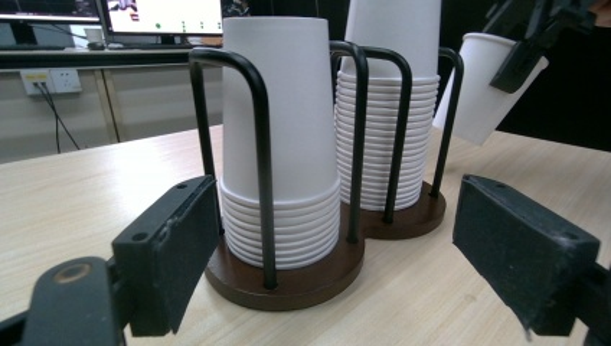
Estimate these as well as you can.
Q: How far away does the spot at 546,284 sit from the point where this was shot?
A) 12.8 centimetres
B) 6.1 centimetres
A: B
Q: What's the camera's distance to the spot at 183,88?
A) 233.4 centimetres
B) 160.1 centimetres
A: B
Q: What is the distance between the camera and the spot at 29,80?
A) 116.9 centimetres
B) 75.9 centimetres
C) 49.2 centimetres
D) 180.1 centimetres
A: A
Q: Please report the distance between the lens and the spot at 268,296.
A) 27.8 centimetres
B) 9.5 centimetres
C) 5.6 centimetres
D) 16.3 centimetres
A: D
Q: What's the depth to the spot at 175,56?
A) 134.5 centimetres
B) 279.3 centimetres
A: A
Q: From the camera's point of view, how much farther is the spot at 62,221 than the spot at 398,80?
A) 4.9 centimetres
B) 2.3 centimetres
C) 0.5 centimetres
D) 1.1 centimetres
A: A
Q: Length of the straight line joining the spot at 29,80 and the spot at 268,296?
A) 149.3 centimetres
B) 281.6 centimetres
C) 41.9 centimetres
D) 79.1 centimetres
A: A
